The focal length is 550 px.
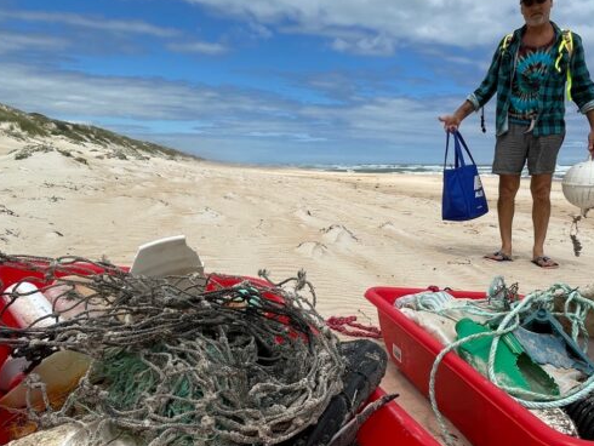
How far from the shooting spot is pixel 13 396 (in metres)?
2.05

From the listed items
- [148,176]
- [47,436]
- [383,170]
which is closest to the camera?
[47,436]

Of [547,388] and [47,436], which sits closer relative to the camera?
[47,436]

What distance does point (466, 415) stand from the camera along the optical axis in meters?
2.11

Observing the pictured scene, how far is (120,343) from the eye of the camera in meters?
1.82

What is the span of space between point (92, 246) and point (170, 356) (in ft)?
12.8

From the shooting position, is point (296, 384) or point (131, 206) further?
point (131, 206)

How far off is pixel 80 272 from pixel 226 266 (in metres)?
2.71

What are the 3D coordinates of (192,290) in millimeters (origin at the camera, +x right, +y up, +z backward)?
(-386, -268, -2189)

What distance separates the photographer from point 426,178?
89.8 ft

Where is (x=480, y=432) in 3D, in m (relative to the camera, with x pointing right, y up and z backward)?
(0.71, -0.81, -2.00)

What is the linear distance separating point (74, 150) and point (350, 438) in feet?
68.4

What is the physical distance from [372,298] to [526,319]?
891 millimetres

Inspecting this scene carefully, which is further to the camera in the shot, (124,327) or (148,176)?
(148,176)

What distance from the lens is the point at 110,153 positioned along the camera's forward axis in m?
22.1

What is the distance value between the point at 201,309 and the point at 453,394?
1077 millimetres

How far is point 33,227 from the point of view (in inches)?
240

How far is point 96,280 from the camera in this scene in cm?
217

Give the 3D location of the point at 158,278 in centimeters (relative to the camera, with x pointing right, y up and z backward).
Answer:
(-57, -24, -243)

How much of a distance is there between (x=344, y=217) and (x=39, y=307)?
20.8ft

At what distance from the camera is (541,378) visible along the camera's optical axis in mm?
2070

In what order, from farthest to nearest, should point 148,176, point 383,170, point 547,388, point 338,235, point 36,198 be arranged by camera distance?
point 383,170
point 148,176
point 36,198
point 338,235
point 547,388

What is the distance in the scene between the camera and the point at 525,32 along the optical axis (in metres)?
4.88
